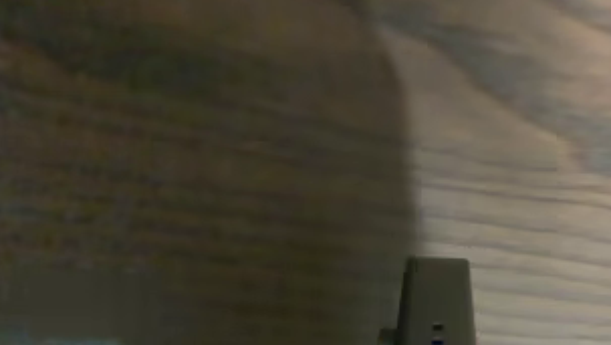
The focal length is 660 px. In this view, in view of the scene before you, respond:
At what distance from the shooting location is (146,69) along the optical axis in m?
0.089

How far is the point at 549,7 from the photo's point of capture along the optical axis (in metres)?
0.105

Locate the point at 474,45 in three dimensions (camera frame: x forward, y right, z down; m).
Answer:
(0.103, 0.027, -0.020)

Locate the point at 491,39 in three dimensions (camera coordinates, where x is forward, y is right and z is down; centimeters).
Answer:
(10.3, 2.9, -2.1)

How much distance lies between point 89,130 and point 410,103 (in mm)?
45

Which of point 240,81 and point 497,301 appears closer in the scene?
point 240,81

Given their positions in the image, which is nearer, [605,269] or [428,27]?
[428,27]

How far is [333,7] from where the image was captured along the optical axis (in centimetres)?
9.5

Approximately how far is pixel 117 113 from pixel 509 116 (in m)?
0.060

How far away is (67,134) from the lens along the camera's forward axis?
0.290 ft

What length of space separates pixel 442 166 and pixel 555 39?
0.094 feet

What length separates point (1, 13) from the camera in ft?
0.274

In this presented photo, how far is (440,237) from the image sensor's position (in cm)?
10.8

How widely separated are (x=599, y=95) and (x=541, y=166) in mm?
17

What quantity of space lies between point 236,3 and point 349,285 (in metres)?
0.045

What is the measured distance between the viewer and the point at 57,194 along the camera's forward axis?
89 mm

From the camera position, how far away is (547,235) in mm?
116

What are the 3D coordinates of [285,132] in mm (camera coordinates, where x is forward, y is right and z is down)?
(97, -2, -6)

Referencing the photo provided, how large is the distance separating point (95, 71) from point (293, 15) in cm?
2.6

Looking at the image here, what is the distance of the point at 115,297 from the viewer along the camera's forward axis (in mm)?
94

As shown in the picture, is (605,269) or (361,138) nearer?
(361,138)
